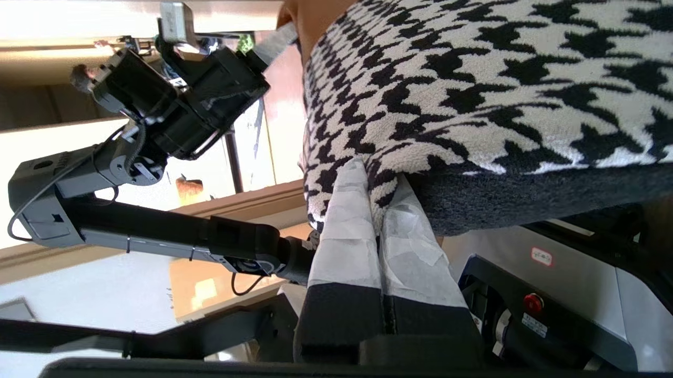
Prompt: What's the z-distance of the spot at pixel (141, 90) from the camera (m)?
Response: 0.375

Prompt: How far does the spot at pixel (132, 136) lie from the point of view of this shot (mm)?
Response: 402

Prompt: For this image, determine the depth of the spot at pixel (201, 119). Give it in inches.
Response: 15.6

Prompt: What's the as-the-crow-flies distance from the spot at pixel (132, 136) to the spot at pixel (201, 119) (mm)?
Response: 88

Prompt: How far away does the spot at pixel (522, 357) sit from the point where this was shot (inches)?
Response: 21.9

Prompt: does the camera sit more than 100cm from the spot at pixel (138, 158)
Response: No.

